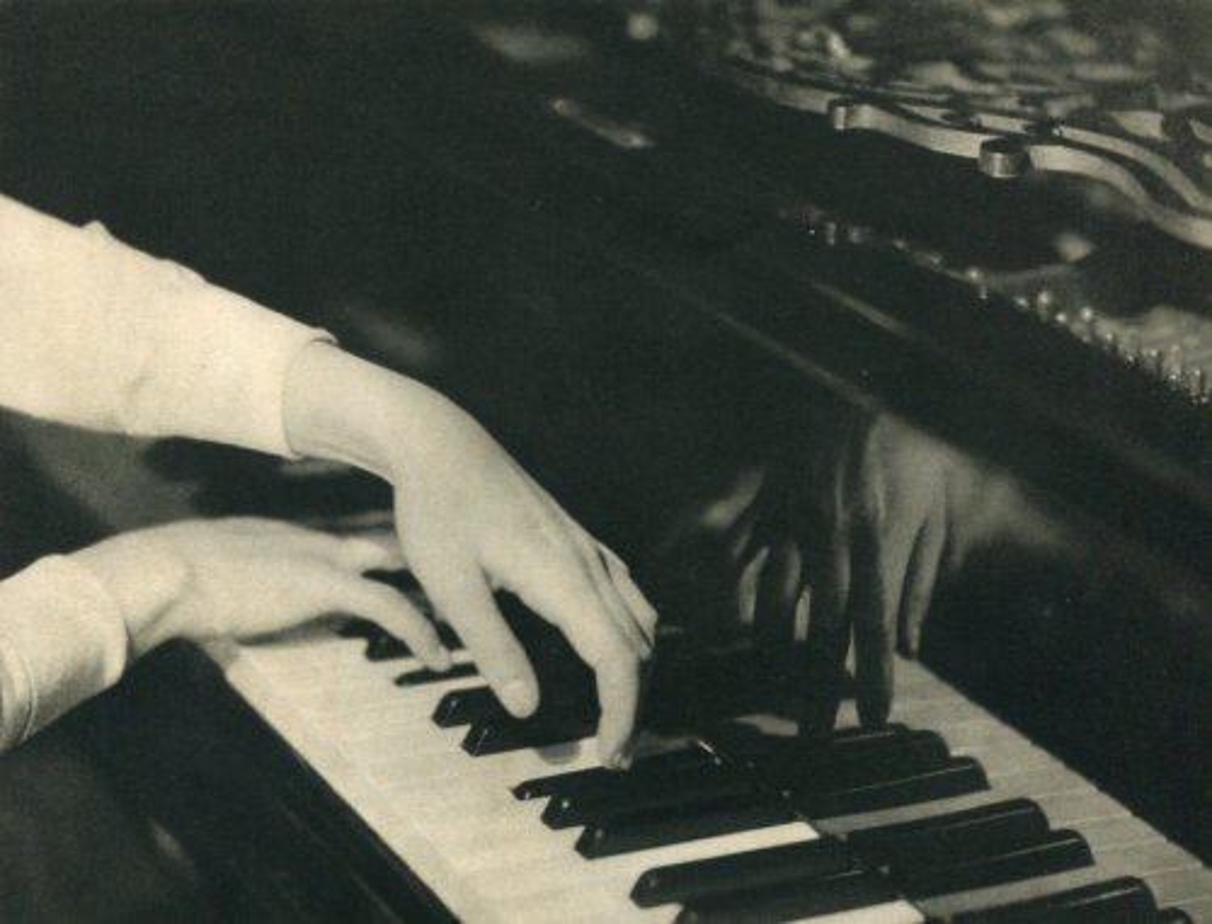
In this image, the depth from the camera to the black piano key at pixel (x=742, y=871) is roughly 0.887 metres.
